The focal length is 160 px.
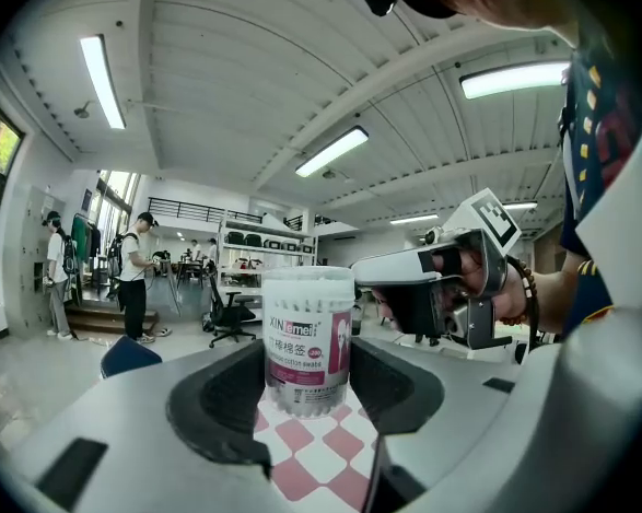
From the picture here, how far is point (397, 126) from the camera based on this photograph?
1.66m

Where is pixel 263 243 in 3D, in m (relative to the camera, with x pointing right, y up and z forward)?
(-1.120, 0.260, 3.066)

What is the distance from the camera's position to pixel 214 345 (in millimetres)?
1826

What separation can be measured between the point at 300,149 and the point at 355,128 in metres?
0.92

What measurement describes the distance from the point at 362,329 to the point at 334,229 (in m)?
3.88

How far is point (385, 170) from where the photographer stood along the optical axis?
2680mm

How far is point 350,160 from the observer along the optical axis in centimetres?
250.7

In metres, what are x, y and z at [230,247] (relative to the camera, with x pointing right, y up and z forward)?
(-1.566, 0.159, 2.605)

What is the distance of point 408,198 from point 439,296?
14.032 ft

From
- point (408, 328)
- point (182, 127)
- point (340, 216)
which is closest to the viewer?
point (408, 328)

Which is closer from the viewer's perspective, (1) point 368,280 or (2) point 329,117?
(1) point 368,280

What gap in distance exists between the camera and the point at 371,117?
1589 mm

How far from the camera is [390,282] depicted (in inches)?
5.25

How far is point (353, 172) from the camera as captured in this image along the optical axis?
2861 mm

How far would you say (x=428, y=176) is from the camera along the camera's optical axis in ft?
8.22

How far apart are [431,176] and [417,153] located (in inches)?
23.95

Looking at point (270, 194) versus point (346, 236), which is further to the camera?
point (346, 236)

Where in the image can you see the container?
[307,313]
